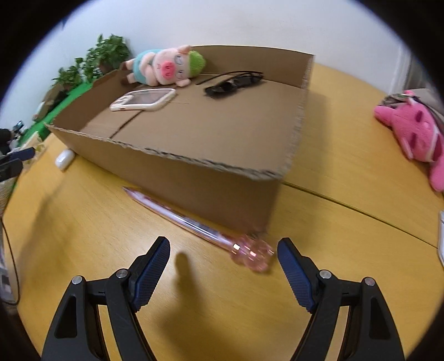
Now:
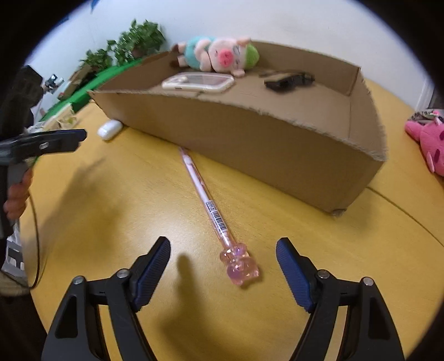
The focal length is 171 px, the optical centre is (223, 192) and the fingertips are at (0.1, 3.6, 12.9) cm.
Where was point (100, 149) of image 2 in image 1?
[58, 178]
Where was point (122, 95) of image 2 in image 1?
[66, 132]
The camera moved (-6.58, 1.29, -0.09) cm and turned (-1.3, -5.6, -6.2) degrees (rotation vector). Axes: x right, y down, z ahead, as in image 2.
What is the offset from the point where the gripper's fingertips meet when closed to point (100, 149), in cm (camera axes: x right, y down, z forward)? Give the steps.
Match in image 1: (58, 178)
Lens distortion: too large to triangulate
Depth by eye ≈ 22.9 cm
Right of the camera ≈ -20.9 cm
Down from the camera ≈ -7.4 cm
Offset = (right, down, depth) - fingertips = (-20.9, -7.4, 22.9) - (0.1, 3.6, 12.9) = (-21.0, -11.0, 10.0) cm
Between the fingers? no
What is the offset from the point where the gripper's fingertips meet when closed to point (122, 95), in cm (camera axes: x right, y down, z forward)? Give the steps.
Match in image 1: (66, 132)
Lens distortion: too large to triangulate
Depth by eye ≈ 15.9 cm
Right of the camera ≈ -12.5 cm
Down from the camera ≈ -12.0 cm
Offset = (right, down, depth) - fingertips = (-12.5, -12.0, 15.9) - (0.1, 3.6, 12.9) = (-12.6, -15.6, 3.0) cm
Between the fingers? no
